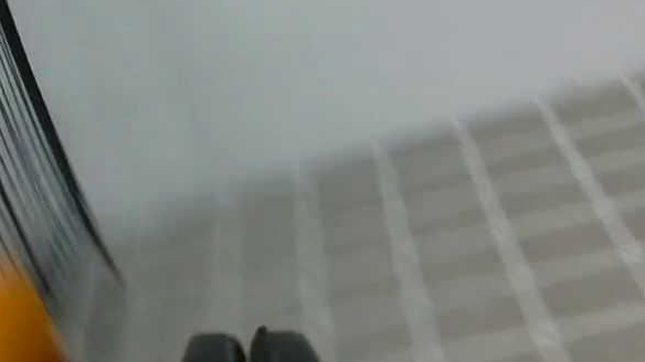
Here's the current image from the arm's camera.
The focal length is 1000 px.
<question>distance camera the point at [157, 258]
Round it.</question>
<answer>About 62 centimetres.</answer>
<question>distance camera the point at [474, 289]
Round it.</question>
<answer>About 49 centimetres.</answer>
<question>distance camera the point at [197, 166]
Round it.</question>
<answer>About 60 centimetres.</answer>
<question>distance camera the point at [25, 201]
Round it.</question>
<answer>About 56 centimetres.</answer>
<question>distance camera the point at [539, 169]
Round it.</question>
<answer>About 56 centimetres.</answer>
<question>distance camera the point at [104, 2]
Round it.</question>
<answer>About 55 centimetres.</answer>
